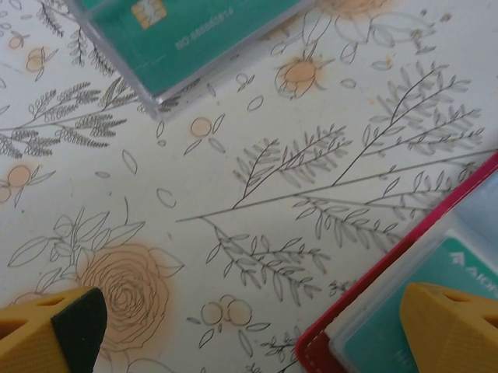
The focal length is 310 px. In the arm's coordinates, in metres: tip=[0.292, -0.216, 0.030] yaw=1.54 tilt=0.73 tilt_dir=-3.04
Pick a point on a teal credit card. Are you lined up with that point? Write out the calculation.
Teal credit card: at (377, 349)
Where the gripper would land, going straight down: (259, 295)
Gap right in the picture ≈ 0.039 m
Gap up in the picture ≈ -0.017 m
Picture right, in the arm's axes = (cos(yaw), sin(yaw)) = (cos(1.54), sin(1.54)) = (0.031, 1.000)
Picture up, in the arm's axes = (-sin(yaw), cos(yaw)) = (-1.000, 0.031)
Move = gap right × picture right + gap up × picture up = 0.039 × (0.031, 1.000) + (-0.017) × (-1.000, 0.031) = (0.018, 0.038) m
Goal = tip + move = (0.292, -0.216) + (0.018, 0.038) = (0.310, -0.178) m
Distance to move = √(0.018² + 0.038²) = 0.042 m
Lined up (within 0.02 m)? 0.042 ≥ 0.02, so no
